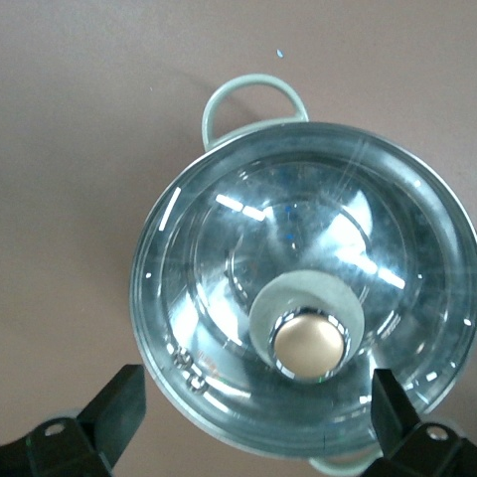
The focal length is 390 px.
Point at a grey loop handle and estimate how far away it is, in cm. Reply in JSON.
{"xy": [256, 79], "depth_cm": 24.2}
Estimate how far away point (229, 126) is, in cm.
36.6
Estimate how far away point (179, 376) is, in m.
0.272
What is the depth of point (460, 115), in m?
0.361
